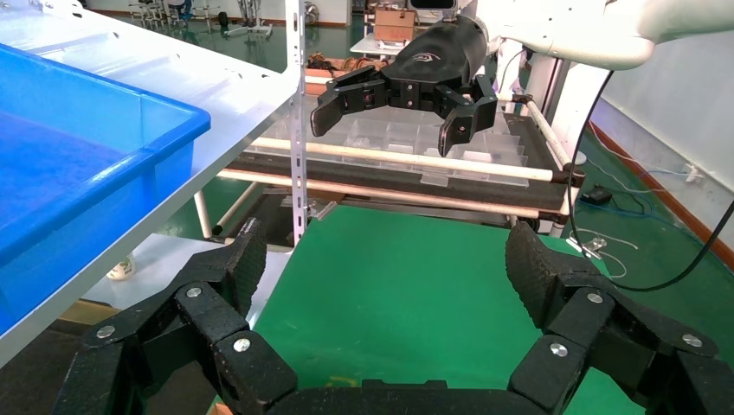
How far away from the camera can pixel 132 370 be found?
0.093m

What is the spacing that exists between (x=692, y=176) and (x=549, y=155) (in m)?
1.973

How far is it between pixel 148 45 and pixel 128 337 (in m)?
0.663

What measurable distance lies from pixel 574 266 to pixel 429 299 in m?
0.507

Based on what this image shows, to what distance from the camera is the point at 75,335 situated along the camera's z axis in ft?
1.993

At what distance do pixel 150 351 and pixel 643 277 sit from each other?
2356 mm

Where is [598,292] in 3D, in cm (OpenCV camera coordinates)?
(6.7, 2.4, 10.9)

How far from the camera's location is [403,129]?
1.170 metres

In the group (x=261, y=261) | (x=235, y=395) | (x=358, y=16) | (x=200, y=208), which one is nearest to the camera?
(x=235, y=395)

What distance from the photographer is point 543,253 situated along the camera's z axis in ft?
0.437

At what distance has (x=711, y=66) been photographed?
2302 mm

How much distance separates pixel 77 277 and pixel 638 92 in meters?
3.690

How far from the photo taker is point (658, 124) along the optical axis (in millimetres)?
2693

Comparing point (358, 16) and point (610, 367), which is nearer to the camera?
point (610, 367)

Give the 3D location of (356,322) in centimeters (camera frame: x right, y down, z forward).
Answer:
(-1.8, 16.9, 57.2)

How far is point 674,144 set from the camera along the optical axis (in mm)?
2515

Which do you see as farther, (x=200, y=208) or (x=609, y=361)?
(x=200, y=208)

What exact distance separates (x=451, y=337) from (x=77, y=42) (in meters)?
0.708

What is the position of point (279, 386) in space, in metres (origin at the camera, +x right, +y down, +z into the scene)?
(-0.018, 0.036, 0.077)

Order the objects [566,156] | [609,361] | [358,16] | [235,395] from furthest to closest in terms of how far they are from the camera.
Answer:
[358,16] → [566,156] → [609,361] → [235,395]

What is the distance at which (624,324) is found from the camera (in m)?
0.105

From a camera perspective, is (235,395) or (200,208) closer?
(235,395)

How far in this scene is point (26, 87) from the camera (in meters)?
0.374
